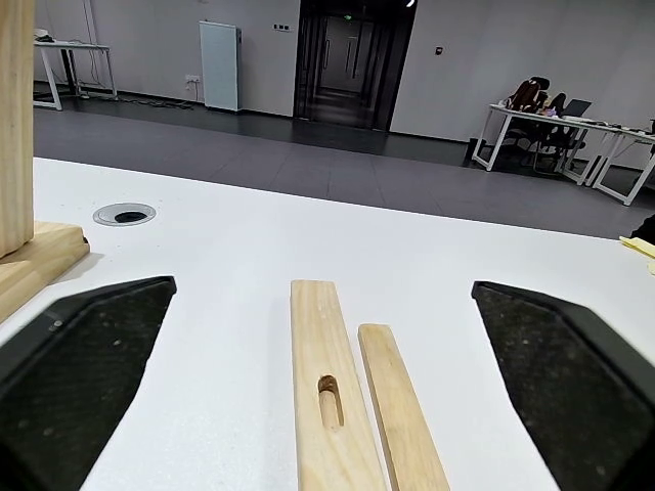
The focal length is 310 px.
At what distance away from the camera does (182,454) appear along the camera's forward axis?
0.147 metres

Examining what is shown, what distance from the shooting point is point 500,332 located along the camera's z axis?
0.083m

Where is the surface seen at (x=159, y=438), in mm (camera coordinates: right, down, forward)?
(-81, 85, 152)

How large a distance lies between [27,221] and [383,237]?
326 mm

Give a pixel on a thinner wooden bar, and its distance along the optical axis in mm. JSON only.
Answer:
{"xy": [398, 409], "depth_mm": 170}

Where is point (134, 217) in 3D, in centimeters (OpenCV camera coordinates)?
(-20.6, -5.1, 33.6)

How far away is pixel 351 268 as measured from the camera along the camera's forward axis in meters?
0.312

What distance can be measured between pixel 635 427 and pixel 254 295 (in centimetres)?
23.3

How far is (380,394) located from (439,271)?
0.194 meters

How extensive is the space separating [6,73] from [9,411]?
0.721 ft

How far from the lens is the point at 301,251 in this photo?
327 mm

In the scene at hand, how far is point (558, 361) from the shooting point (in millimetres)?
63

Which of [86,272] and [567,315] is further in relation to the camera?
[86,272]

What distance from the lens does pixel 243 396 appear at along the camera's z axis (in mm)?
176

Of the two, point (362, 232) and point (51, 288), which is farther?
point (362, 232)

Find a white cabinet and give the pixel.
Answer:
(220, 65)

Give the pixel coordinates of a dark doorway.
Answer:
(344, 51)

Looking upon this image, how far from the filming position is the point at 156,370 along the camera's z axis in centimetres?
18.2

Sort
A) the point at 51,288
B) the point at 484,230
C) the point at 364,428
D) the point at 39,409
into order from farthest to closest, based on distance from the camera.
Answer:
the point at 484,230, the point at 51,288, the point at 364,428, the point at 39,409

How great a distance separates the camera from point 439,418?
0.182 metres

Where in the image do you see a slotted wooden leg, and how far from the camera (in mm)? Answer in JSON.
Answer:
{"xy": [328, 409], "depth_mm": 161}
